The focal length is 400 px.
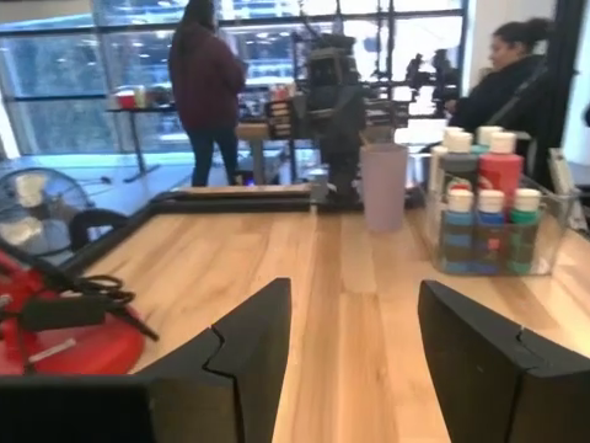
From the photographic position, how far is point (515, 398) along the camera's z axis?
0.199 feet

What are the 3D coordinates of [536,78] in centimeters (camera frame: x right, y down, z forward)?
(40.0, -23.8, 63.2)

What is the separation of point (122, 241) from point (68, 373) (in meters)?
0.368

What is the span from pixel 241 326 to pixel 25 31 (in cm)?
581.1

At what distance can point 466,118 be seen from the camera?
197.2 cm

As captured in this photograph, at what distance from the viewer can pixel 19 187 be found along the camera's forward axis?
2.666 metres

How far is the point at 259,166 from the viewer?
2171mm

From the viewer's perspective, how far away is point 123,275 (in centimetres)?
55.6

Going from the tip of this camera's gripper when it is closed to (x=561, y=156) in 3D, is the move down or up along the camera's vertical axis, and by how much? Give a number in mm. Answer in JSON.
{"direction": "up", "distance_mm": 132}

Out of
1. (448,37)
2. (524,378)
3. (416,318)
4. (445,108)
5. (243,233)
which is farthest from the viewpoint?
(448,37)

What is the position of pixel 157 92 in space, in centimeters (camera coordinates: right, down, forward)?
(-151.3, -142.5, 451.4)

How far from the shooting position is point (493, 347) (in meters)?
0.067

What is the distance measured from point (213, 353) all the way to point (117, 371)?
1.130 ft

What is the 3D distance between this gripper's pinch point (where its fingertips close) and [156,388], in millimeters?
78

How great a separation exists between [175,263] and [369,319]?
301 mm

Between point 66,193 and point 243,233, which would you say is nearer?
point 243,233

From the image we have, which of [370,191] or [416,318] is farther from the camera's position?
[370,191]

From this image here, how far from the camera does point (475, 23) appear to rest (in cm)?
387.5

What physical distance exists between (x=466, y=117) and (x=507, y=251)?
1.722 metres

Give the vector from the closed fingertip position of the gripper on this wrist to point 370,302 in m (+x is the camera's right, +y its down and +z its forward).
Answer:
(0.070, 0.072, 0.341)

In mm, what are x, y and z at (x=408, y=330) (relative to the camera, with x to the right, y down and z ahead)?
(115, 110, 394)

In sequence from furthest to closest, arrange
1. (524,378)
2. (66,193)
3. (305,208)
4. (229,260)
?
(66,193), (305,208), (229,260), (524,378)

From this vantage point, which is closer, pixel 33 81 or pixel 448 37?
pixel 448 37

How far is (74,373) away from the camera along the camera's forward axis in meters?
0.335

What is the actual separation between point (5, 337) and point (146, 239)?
34.6cm

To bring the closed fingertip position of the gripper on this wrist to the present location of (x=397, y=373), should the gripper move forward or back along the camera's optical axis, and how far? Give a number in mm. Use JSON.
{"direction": "forward", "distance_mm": 230}

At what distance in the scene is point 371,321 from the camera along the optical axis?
0.413 metres
